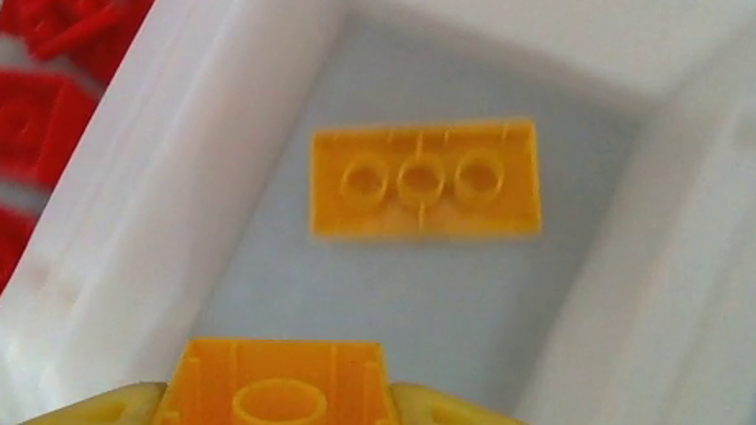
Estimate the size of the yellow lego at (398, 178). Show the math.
Real size ≈ 6.3 cm
Opposite edges: (311, 180), (538, 177)
Size in pixels = √((538 − 311)² + (180 − 177)²) = 227 px
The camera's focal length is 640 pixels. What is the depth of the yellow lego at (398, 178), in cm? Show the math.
Distance from the camera = focal length × real size / size in pixels = 640 × 6.3 / 227 = 17.8 cm
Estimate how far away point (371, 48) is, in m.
0.22
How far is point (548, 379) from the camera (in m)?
0.17
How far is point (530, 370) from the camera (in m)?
0.19
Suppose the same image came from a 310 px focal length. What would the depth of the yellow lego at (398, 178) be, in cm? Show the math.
Distance from the camera = focal length × real size / size in pixels = 310 × 6.3 / 227 = 8.6 cm
